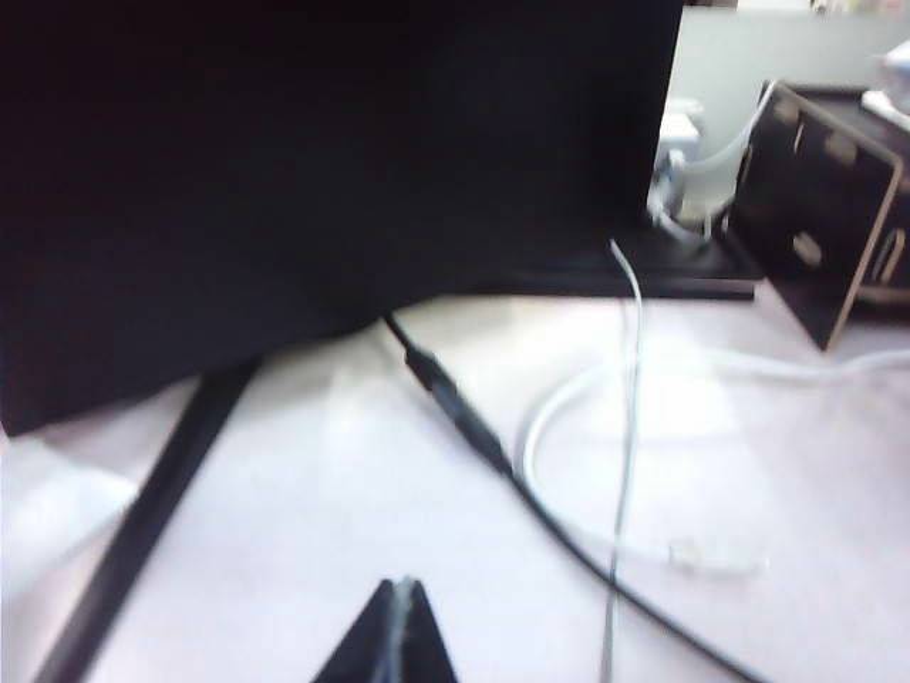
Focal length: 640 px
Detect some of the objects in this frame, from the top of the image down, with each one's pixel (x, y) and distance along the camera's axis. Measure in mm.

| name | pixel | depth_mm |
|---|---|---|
| white power adapter | [677, 130] | 489 |
| white cable | [737, 144] | 560 |
| black monitor | [196, 187] | 250 |
| black box | [822, 199] | 406 |
| black cable | [424, 366] | 350 |
| white cable | [688, 554] | 274 |
| black cable | [76, 648] | 229 |

